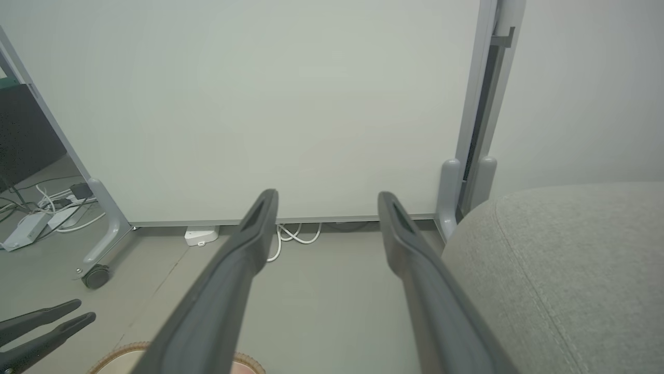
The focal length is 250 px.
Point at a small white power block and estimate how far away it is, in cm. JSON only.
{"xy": [202, 236], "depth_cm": 77.5}
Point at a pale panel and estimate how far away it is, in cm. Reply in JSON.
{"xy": [259, 104], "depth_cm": 54.2}
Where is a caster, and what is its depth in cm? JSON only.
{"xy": [96, 276], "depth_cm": 66.7}
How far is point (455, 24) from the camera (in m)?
0.43
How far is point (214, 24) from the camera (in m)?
0.46
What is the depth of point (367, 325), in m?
0.53
